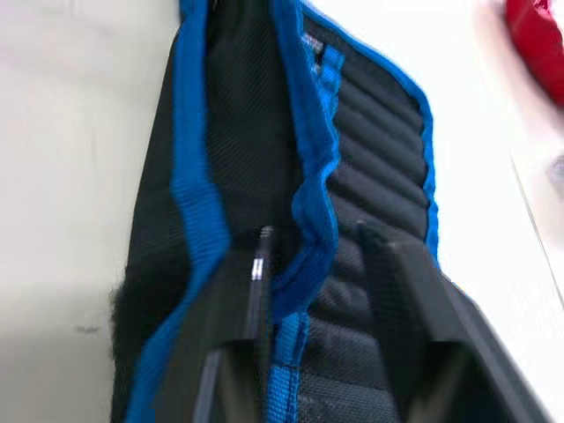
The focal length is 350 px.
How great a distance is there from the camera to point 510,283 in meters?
0.21

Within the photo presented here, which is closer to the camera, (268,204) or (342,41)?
(268,204)

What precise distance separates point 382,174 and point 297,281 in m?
0.09

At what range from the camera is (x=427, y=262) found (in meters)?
0.07

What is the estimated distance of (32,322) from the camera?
8.4 cm

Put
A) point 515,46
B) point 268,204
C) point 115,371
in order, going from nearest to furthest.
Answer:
point 115,371, point 268,204, point 515,46

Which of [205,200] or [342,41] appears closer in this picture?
[205,200]

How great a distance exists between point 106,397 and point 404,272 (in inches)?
3.12

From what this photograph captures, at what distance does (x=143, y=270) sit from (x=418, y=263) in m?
0.07

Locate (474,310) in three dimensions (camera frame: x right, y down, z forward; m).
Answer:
(0.036, 0.019, 0.064)

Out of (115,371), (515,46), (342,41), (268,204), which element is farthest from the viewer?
(515,46)

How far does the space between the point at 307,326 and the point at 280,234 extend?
0.03 meters

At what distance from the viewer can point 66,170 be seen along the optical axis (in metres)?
0.10

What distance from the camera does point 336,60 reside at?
7.15 inches

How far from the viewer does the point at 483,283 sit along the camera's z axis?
7.84 inches

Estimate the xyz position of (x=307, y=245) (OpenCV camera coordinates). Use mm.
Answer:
(8, 11, 105)

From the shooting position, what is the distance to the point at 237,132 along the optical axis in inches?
4.80

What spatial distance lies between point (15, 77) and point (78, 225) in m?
0.05

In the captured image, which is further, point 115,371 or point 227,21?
point 227,21

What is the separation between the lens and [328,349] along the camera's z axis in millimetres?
107

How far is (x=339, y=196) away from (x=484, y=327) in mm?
90

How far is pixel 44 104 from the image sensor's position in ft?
0.35

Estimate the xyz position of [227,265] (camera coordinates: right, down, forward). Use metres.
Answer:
(-0.012, 0.012, 0.074)
